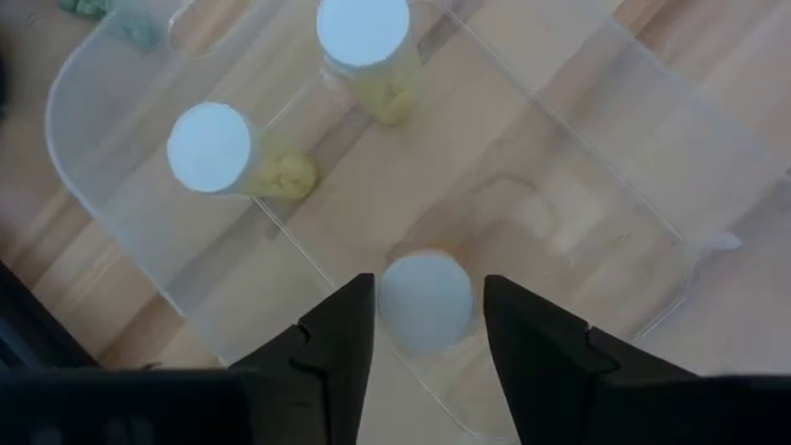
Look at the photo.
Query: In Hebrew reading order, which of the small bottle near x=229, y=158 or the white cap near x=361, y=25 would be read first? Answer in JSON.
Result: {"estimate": "the white cap"}
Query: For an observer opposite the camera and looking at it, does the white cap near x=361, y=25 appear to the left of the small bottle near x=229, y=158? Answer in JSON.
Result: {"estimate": "yes"}
